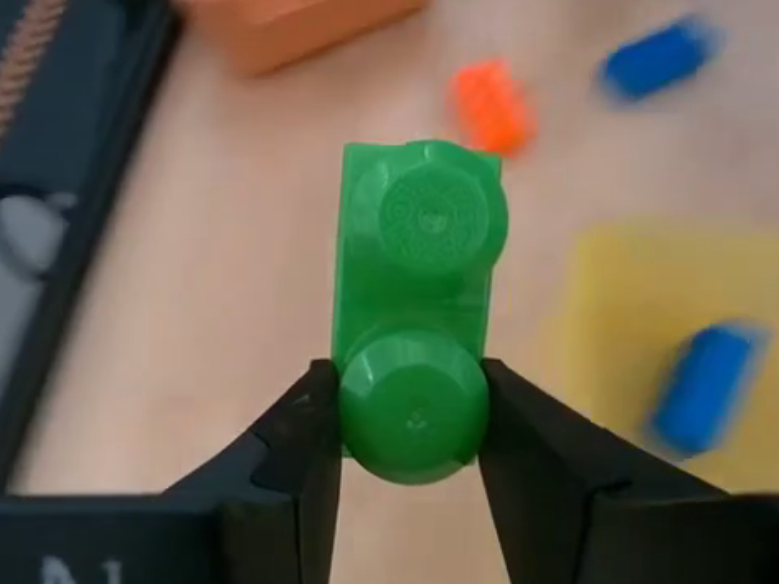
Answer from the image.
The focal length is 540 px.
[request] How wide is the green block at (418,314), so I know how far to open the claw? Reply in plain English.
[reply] The width across the green block at (418,314) works out to 2.7 cm.
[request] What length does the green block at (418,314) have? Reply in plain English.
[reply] The true length of the green block at (418,314), not its pixel size, is 5.5 cm.
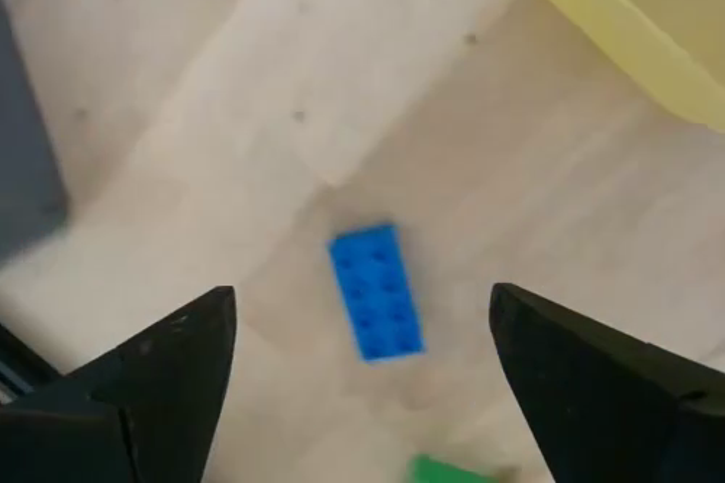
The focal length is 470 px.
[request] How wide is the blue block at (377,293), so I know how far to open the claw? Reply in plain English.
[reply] The width across the blue block at (377,293) works out to 3.2 cm.
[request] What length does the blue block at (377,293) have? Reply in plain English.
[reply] The true length of the blue block at (377,293), not its pixel size, is 6.6 cm.
